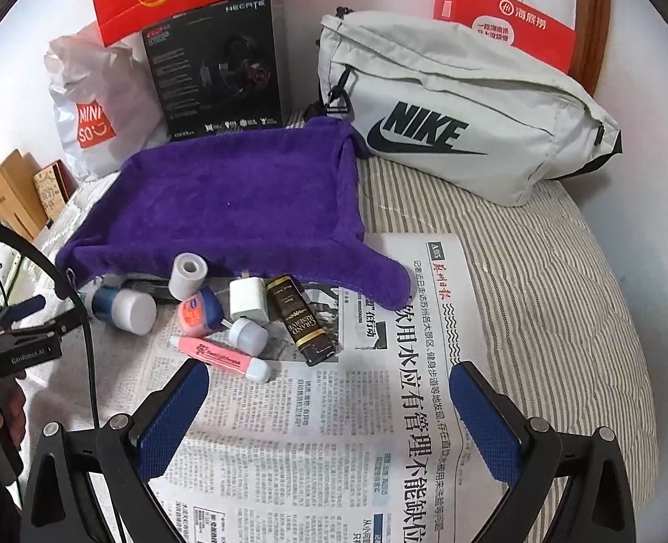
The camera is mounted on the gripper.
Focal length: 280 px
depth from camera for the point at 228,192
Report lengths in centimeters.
Approximately 30.7 cm
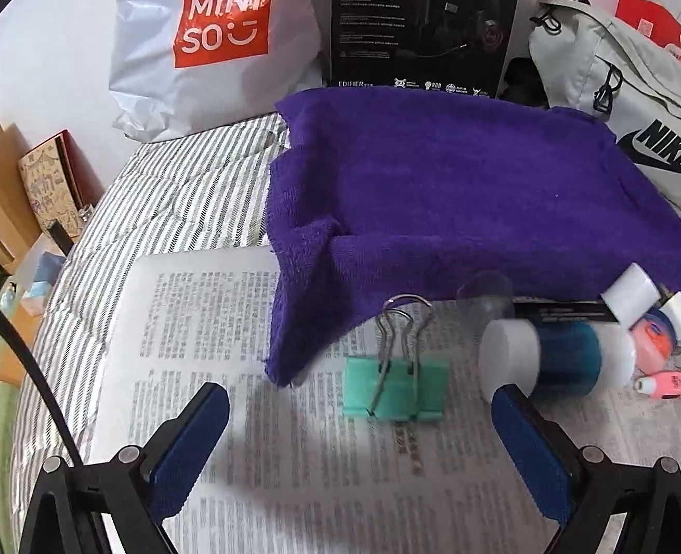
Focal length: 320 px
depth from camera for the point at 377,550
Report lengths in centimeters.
Approximately 8.7 cm
